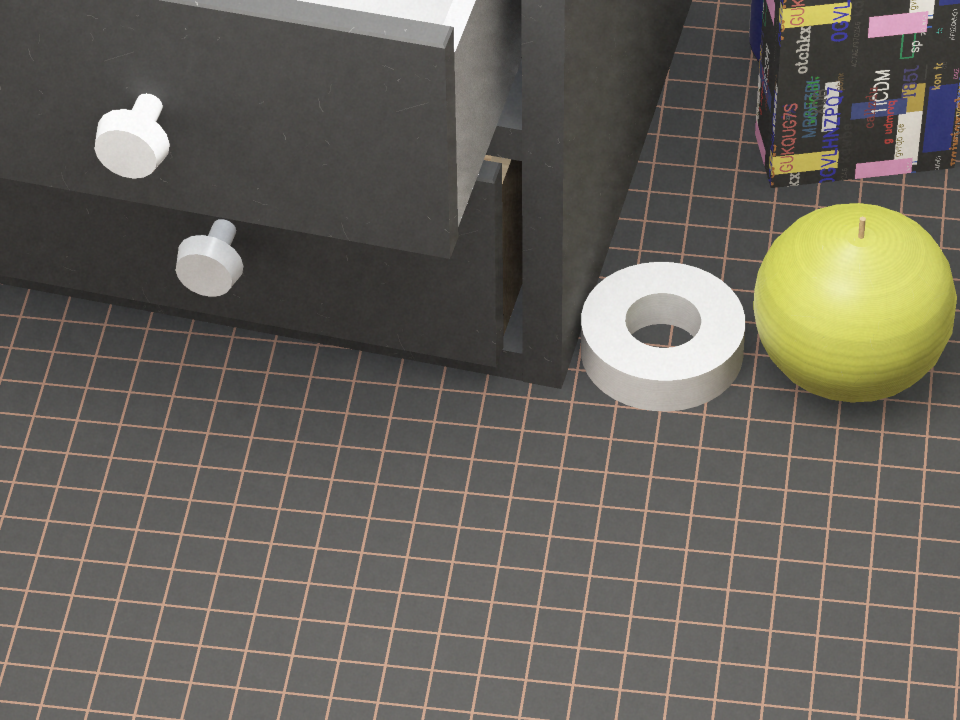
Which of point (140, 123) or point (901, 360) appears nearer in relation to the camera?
point (140, 123)

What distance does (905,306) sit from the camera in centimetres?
142.9

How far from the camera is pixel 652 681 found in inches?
54.38

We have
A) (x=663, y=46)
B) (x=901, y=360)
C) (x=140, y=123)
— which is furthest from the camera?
(x=663, y=46)

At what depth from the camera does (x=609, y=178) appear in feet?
4.957

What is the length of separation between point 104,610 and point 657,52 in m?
0.370

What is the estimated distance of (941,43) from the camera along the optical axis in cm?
151.8

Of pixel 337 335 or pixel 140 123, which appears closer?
pixel 140 123

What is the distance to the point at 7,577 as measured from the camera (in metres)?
1.421

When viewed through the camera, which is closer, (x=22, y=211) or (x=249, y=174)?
(x=249, y=174)

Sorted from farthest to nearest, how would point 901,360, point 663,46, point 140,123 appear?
1. point 663,46
2. point 901,360
3. point 140,123

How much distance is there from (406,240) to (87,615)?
0.208 m

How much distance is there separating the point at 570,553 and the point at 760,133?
0.821ft

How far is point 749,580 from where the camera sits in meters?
1.415

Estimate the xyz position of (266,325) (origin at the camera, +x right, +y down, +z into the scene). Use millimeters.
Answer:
(-91, -15, 1508)

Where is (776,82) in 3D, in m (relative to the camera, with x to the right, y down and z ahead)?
(0.128, -0.119, 1.524)

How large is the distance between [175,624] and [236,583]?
31 millimetres

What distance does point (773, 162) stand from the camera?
1.556 meters

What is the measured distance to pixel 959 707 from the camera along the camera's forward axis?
1371 millimetres

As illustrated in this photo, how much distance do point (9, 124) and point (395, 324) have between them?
0.204 m

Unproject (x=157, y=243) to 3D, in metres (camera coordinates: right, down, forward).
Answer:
(-0.134, -0.048, 1.470)

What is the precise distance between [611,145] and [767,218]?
0.094 meters

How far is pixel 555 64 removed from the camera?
135.5 centimetres
